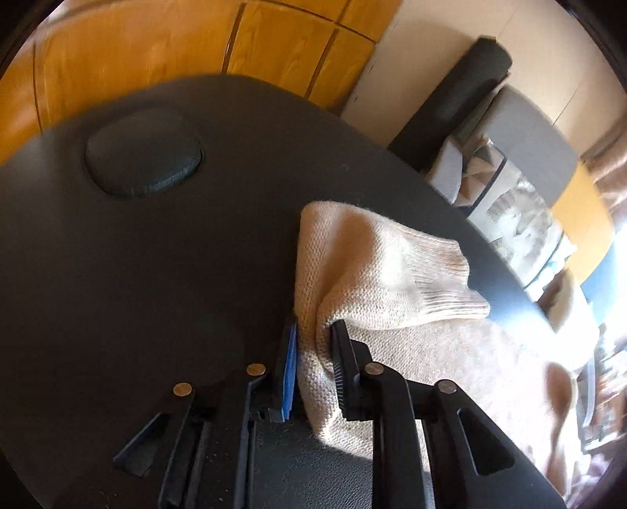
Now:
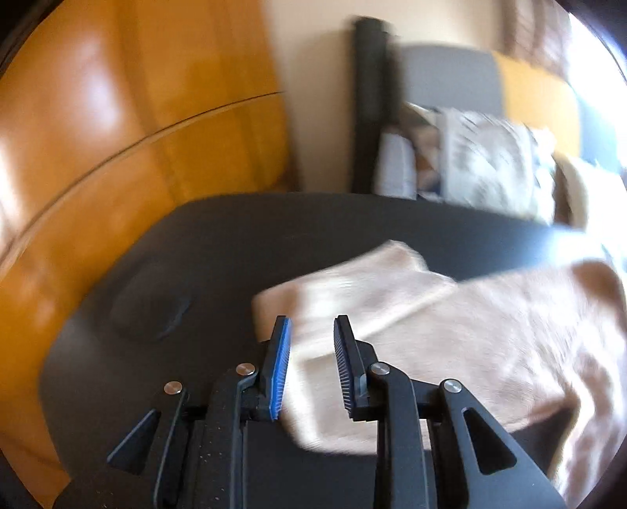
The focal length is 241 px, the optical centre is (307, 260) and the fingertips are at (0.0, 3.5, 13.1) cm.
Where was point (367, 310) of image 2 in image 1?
[423, 296]
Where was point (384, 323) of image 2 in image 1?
[424, 320]
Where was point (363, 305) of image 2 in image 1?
[422, 289]
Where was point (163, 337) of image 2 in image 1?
[147, 193]
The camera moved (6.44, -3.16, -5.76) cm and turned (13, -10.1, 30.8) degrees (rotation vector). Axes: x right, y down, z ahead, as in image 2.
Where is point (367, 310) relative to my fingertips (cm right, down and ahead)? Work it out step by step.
Same point in image 1: (423, 296)
Lens distortion: small
With the camera's turn undone = (423, 296) rotated by (-13, 10.1, -30.8) degrees = (502, 271)
Shift in x = 502 - 367 = 135 px
Pixels from centre = 502 - 307 = 195 px
Depth = (focal length * move right - pixels from centre * move ahead) / shift = (241 * 6.44 - 195 * (-5.76)) / 135 = (1552.04 - (-1123.2)) / 135 = 2675.24 / 135 = 19.8 cm
Right of the camera ≈ 5.2 cm
Down from the camera ≈ 4.3 cm
Offset = (right, down, depth) - fingertips = (5.2, 4.3, 19.8) - (0.0, 3.5, 13.1) = (5.2, 0.8, 6.7) cm
Between the fingers? no
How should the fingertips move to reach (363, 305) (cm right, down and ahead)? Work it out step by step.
Same point in image 1: (422, 289)
Lens distortion: small
With the camera's turn undone = (422, 289) rotated by (-13, 10.1, -30.8) degrees = (495, 265)
Shift in x = 495 - 363 = 132 px
Pixels from centre = 495 - 307 = 188 px
Depth = (focal length * move right - pixels from centre * move ahead) / shift = (241 * 6.44 - 188 * (-5.76)) / 132 = (1552.04 - (-1082.88)) / 132 = 2634.92 / 132 = 20.0 cm
Right of the camera ≈ 4.8 cm
Down from the camera ≈ 3.9 cm
Offset = (right, down, depth) - fingertips = (4.8, 3.9, 20.0) - (0.0, 3.5, 13.1) = (4.8, 0.4, 6.9) cm
Between the fingers? no
